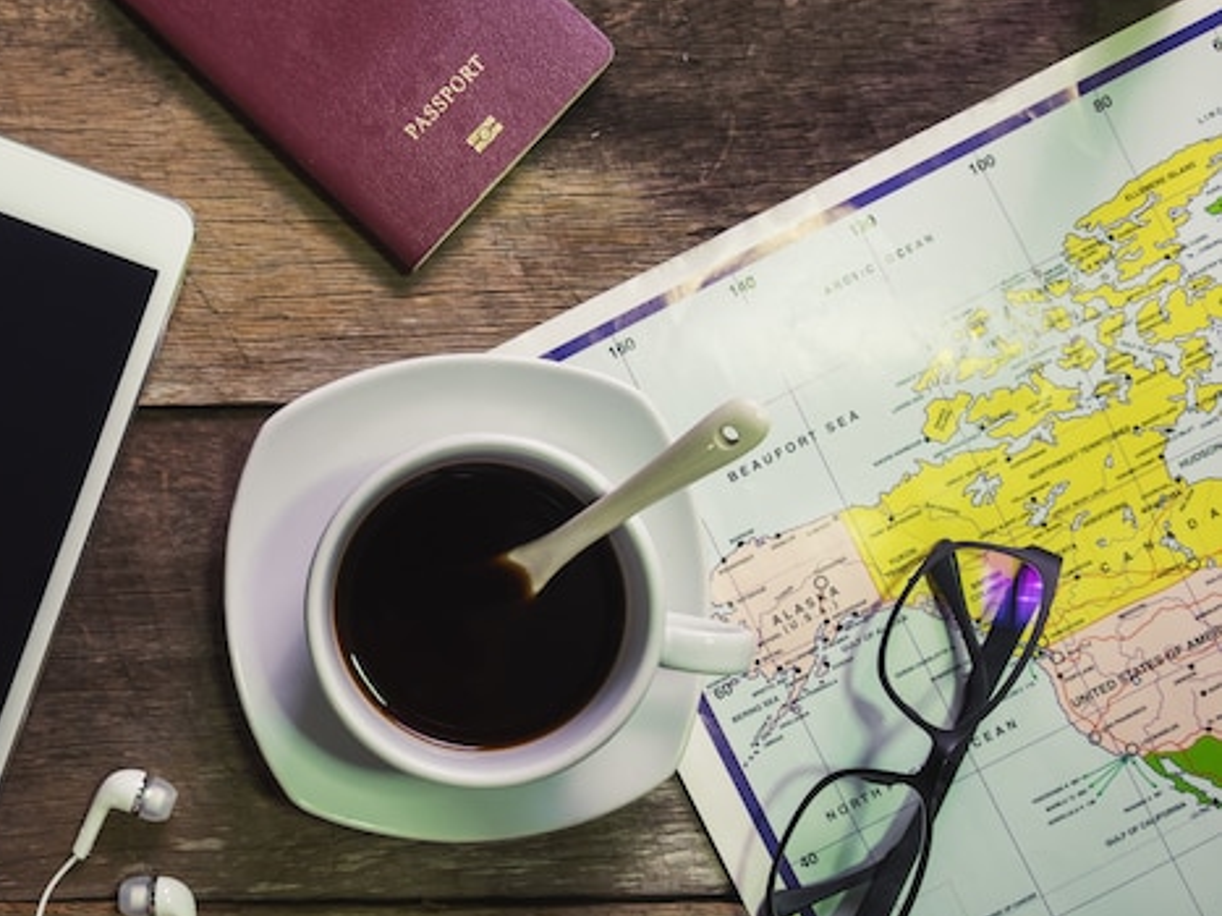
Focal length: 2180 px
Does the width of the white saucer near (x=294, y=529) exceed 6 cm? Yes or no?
yes
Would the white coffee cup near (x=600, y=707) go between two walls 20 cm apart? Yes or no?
yes
